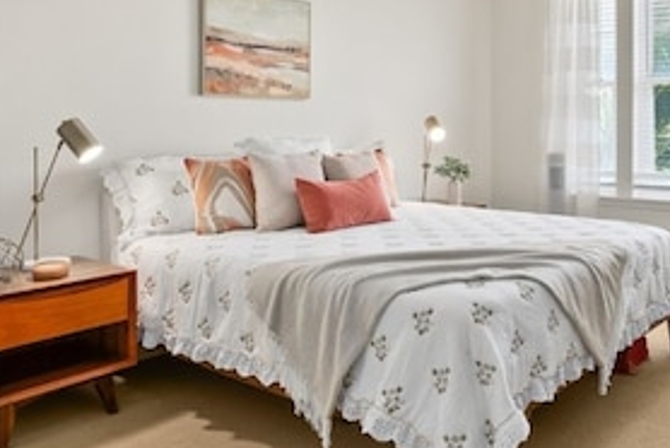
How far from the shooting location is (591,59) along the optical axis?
499cm

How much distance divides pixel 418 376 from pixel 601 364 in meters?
0.81

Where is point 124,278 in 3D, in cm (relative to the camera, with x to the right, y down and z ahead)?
(-80, 19, 309)

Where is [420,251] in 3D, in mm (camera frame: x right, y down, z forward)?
(327, 95, 2733)

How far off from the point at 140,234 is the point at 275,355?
104 centimetres

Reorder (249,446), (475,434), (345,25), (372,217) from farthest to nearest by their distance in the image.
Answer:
1. (345,25)
2. (372,217)
3. (249,446)
4. (475,434)

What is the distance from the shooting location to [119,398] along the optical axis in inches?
133

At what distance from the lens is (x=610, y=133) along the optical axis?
16.6ft

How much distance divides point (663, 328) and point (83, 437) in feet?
9.23

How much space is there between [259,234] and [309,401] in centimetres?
103

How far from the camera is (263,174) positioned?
11.6ft

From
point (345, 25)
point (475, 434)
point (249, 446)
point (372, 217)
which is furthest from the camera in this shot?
point (345, 25)

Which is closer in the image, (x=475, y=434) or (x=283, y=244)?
(x=475, y=434)

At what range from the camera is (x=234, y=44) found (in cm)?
394

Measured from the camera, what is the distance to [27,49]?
3.25 metres

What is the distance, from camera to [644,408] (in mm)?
2917

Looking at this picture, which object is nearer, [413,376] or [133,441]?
[413,376]

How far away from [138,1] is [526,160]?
3.20 m

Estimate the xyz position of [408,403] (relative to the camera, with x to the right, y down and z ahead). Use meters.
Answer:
(0.23, 0.51, 2.22)

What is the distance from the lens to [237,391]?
3388mm

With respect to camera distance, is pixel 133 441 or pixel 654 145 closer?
pixel 133 441

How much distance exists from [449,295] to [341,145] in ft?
8.10

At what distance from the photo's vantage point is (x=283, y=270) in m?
2.70
